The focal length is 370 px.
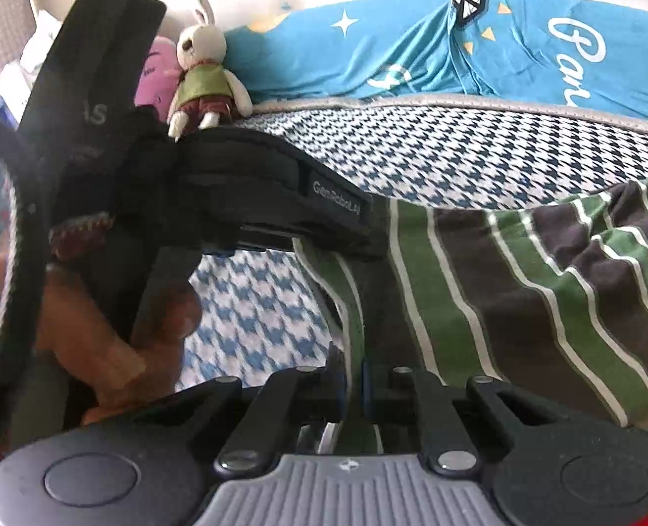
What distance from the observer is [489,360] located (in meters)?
0.17

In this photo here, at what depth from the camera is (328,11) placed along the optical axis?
1.634 ft

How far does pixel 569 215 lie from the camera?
230mm

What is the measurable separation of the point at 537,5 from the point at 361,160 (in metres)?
0.33

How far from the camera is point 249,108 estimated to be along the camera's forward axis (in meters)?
0.58

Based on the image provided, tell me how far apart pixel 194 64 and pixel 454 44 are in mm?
451

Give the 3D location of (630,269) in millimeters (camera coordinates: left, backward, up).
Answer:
(-191, -174, -4)

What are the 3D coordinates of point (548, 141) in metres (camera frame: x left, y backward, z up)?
(-0.236, -0.327, 0.131)

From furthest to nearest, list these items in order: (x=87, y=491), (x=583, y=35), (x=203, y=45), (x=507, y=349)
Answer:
(x=203, y=45) > (x=583, y=35) > (x=507, y=349) > (x=87, y=491)

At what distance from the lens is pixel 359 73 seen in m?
0.52

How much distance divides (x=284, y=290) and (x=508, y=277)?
150 mm

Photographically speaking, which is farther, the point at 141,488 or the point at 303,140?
the point at 303,140

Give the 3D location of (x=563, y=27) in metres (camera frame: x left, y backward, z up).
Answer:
(-0.299, -0.327, 0.304)

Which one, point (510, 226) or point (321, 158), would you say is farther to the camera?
point (321, 158)

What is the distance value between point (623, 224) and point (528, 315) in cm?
12.7

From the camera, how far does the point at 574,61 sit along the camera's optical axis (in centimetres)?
34.1

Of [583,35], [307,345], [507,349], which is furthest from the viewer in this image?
[583,35]

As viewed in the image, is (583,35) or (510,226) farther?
(583,35)

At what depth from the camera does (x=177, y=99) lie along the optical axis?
0.59 metres

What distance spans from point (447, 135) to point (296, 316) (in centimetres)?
27.4

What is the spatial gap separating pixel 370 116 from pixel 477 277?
32.6 cm

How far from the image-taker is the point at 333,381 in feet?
0.32

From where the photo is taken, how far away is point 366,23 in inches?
18.68
